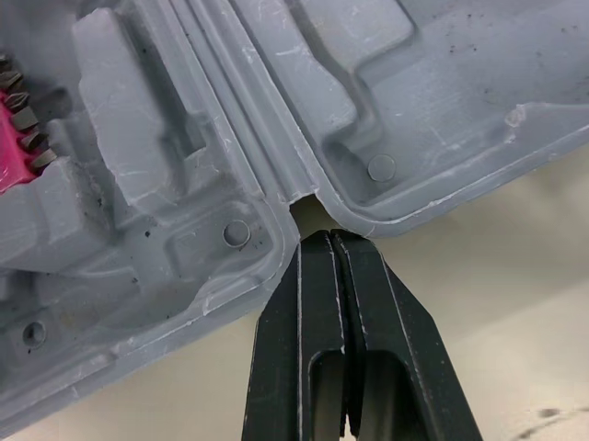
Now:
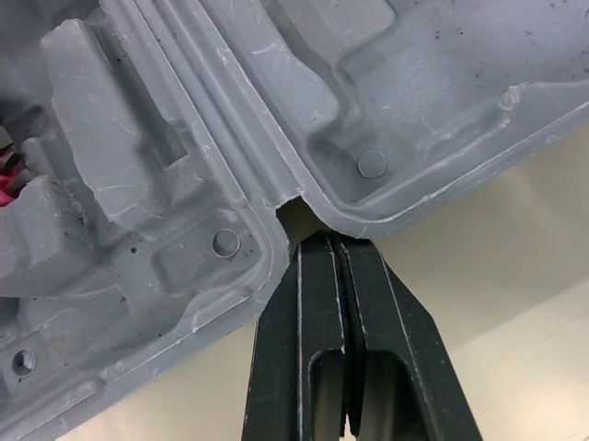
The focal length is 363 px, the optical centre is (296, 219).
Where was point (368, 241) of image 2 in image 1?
on the gripper
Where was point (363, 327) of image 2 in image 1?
on the gripper
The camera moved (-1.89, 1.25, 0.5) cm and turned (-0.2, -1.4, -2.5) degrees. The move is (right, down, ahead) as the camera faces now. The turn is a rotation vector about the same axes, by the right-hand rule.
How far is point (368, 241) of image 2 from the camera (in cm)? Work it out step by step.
In image 1: it moves with the camera, so can't triangulate
Depth ≈ 8.0 cm
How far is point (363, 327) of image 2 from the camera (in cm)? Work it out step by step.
In image 1: it moves with the camera, so can't triangulate
Depth ≈ 6.0 cm
